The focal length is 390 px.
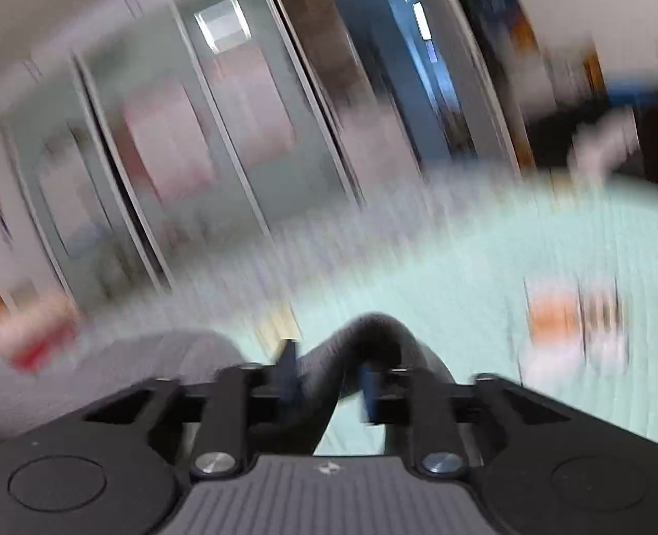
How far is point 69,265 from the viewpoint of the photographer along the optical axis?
7.207 ft

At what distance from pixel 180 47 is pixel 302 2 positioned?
813mm

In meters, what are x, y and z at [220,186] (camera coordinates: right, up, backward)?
(-0.635, 0.469, -2.168)

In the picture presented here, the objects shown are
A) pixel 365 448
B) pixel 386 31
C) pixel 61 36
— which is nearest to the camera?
pixel 365 448

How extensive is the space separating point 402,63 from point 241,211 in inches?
64.03

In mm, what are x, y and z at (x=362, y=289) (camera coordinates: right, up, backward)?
(58, -37, -667)

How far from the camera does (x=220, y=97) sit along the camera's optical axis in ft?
6.671

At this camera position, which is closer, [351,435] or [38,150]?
[351,435]

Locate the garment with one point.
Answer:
[377, 334]

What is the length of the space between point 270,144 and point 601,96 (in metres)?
1.764

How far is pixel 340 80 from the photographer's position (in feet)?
7.933

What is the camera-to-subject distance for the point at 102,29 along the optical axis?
1790 millimetres

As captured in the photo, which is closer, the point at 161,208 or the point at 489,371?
the point at 489,371

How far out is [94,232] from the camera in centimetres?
215.6

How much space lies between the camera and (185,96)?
78.78 inches

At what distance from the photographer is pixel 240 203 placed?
220.7cm

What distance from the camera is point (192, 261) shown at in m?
2.268

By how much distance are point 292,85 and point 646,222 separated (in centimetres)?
203.7
